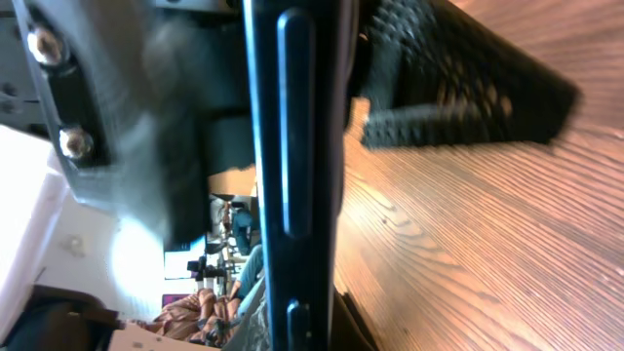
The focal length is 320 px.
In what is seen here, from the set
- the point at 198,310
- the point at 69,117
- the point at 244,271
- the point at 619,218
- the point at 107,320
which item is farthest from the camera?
the point at 244,271

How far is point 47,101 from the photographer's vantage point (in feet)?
0.245

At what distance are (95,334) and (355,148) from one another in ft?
1.421

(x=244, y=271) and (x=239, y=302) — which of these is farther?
(x=244, y=271)

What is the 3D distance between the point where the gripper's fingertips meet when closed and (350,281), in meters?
0.484

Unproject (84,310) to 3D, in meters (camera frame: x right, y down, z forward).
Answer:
(-0.202, 0.123, 0.282)

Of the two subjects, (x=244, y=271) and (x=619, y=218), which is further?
(x=244, y=271)

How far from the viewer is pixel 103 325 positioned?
0.286 metres

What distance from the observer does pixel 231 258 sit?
2774 mm

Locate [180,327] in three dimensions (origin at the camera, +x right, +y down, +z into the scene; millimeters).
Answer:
(-765, 913, 1874)

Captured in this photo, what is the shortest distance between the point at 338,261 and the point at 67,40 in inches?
22.47

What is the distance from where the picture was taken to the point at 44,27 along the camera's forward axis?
2.69 inches

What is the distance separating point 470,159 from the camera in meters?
0.319

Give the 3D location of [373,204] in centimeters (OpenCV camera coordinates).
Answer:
(10.0, 4.7, 48.8)

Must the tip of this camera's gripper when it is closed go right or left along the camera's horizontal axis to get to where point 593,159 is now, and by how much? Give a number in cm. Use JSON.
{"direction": "right", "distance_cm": 19.9}

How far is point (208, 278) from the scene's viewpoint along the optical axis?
2.594 metres

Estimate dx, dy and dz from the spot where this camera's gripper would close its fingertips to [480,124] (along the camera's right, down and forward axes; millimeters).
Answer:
(52, -50, 1)

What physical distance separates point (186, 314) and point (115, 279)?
189.8 centimetres

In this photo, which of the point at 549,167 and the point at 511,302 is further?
the point at 511,302

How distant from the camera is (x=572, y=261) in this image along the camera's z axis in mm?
228

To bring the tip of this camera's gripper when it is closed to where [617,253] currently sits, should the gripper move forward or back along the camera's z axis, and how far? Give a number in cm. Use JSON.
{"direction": "forward", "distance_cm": 11.0}

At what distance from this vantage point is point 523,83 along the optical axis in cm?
8.5

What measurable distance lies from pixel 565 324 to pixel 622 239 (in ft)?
0.245

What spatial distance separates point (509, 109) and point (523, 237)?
22.6 centimetres

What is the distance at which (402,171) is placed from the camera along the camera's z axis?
425 millimetres

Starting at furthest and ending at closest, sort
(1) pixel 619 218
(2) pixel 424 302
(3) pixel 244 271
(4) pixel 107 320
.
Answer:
(3) pixel 244 271, (2) pixel 424 302, (4) pixel 107 320, (1) pixel 619 218

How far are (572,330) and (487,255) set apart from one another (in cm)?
8.1
